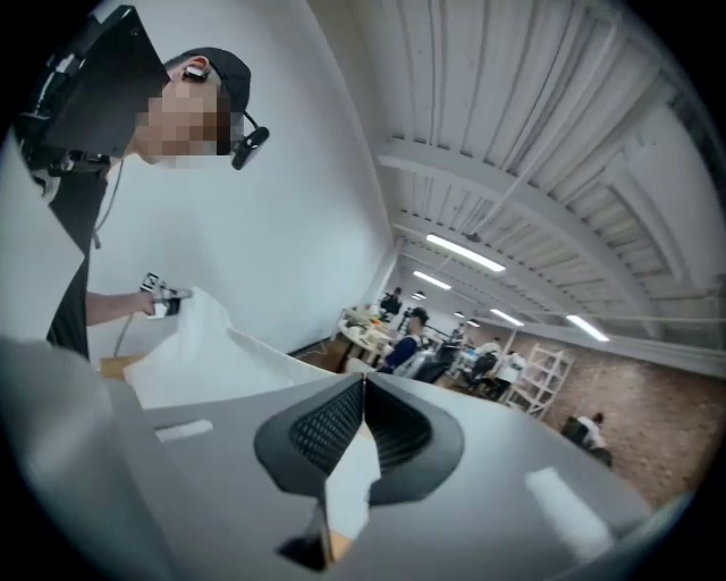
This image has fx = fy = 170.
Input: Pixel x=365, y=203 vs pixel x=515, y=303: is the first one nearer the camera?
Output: Yes
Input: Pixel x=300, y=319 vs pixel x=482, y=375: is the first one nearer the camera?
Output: Yes
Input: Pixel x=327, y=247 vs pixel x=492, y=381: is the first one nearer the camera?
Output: Yes
